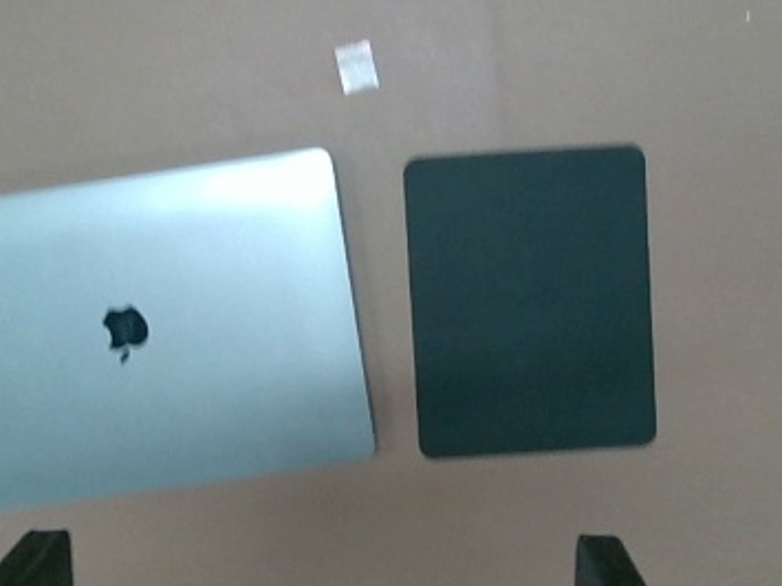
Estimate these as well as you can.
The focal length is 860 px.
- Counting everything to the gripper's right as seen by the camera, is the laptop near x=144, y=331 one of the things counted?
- No.
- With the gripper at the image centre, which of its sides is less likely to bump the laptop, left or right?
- Right.
